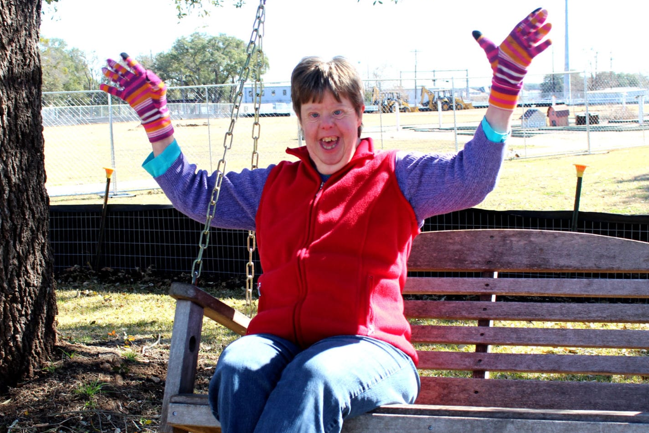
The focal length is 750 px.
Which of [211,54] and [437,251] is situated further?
[211,54]

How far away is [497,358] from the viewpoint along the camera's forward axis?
287cm

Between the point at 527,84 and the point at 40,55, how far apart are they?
20.1 m

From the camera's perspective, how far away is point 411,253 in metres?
3.02

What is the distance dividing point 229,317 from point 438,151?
1337 cm

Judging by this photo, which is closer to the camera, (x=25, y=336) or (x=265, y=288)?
(x=265, y=288)

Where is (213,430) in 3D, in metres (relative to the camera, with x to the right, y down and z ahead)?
(-0.35, 0.67, 2.33)

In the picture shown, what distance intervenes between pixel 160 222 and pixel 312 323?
179 inches

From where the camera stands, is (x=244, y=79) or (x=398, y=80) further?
(x=398, y=80)

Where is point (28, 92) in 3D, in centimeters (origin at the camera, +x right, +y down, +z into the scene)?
(-139, -58, 352)

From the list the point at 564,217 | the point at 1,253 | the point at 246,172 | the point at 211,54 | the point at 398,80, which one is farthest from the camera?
the point at 211,54

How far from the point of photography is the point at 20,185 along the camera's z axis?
3.46 metres

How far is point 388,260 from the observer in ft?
8.08

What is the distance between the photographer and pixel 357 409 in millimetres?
2103

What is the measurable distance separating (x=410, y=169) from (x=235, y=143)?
15228 millimetres

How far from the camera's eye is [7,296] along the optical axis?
3.40m

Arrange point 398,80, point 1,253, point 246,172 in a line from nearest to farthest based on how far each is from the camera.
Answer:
point 246,172 → point 1,253 → point 398,80

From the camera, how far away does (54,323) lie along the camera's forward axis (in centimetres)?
375

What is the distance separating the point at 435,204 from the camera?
8.18ft

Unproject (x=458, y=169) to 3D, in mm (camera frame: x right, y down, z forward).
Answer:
(430, -150, 2427)

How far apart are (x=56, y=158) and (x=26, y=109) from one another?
44.0 ft

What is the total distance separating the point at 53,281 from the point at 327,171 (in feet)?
5.91

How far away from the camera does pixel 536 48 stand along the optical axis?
7.47 ft
